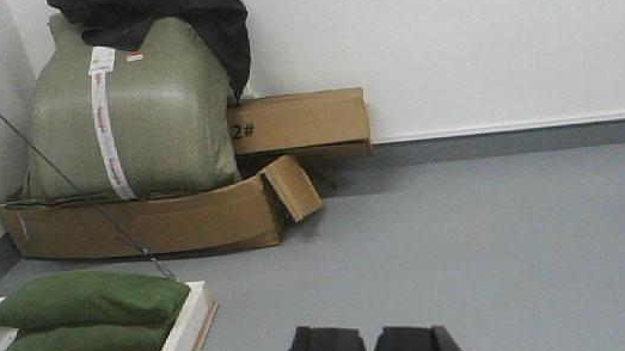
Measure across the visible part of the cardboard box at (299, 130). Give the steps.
Real size: about 24.6 cm
Edges: (296, 95), (302, 160)
Size in pixels = sqrt((302 - 296)^2 + (160 - 95)^2) = 65 px
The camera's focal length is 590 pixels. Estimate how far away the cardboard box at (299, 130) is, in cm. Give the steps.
Distance = focal length * real size / size in pixels = 590 * 24.6 / 65 = 223.3 cm
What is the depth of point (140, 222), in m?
1.868
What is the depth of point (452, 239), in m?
1.872
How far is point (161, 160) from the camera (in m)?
1.761
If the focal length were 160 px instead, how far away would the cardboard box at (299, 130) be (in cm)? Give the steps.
Distance = focal length * real size / size in pixels = 160 * 24.6 / 65 = 60.6 cm
